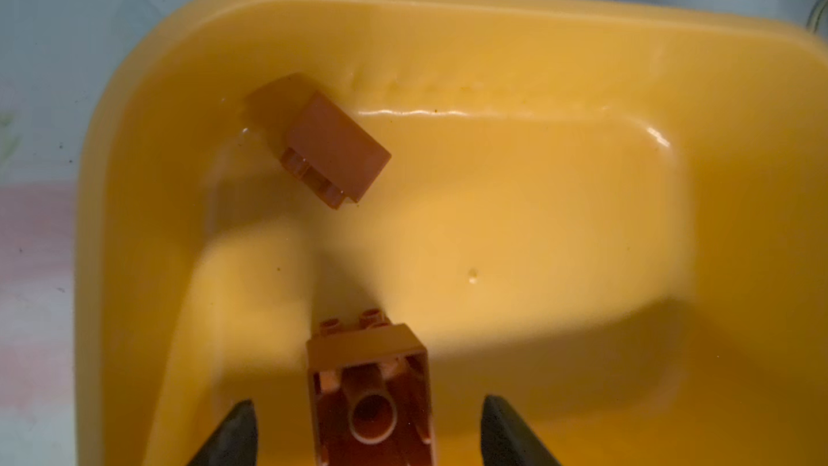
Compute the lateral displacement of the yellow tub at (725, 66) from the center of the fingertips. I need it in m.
Right 0.120m.
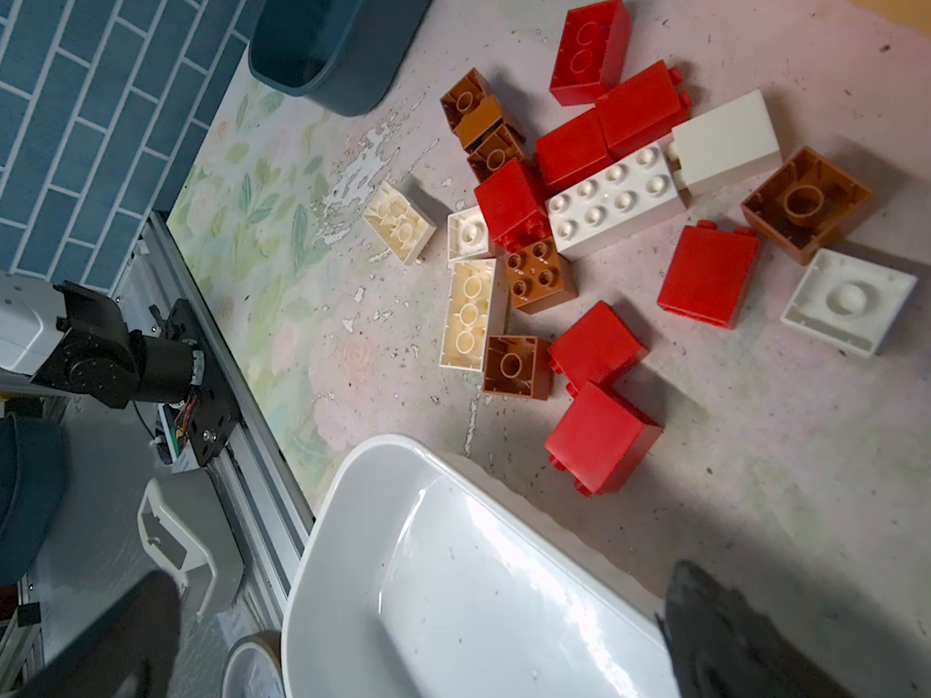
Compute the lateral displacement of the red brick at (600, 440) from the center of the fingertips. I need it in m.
Right 0.088m.
